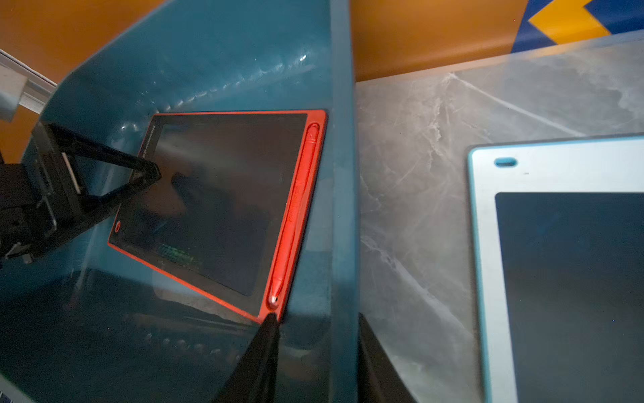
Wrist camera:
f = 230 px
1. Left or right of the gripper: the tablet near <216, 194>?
Left.
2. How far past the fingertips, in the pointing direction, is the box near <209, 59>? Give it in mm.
Estimated 160 mm.
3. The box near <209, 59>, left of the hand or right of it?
I'm going with left.
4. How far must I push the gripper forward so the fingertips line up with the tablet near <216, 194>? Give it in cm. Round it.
Around 10 cm to go.
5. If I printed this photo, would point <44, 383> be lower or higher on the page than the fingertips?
Point <44, 383> is lower in the photo.
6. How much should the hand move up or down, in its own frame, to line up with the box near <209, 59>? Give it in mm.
Shift 100 mm up.
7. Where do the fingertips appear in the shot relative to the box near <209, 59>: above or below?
In the shot, the fingertips are below the box near <209, 59>.
